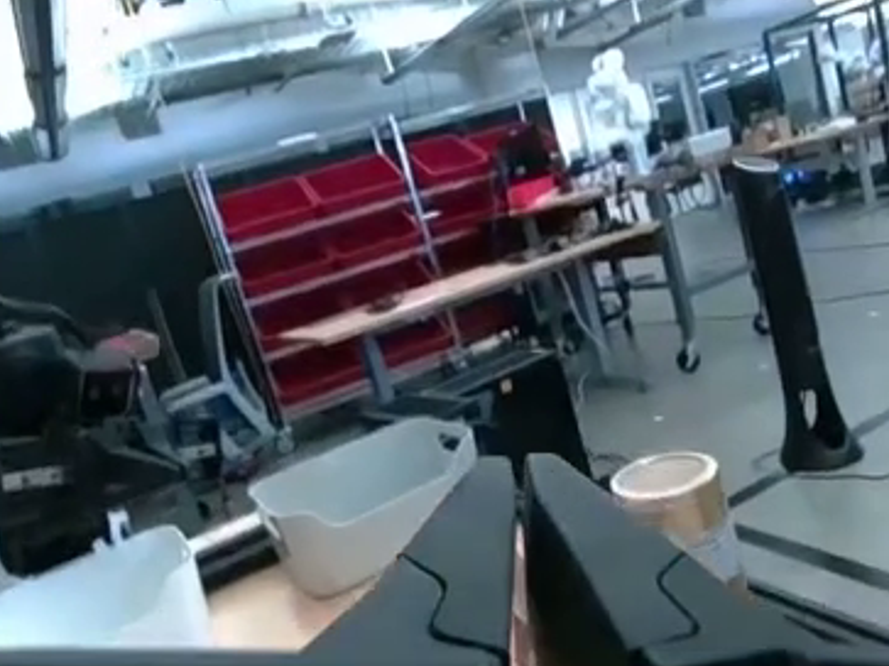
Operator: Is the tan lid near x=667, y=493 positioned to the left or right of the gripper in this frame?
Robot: It's right for the tan lid near x=667, y=493.
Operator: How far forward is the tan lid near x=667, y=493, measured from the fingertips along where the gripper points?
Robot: Close to 26.1 centimeters.
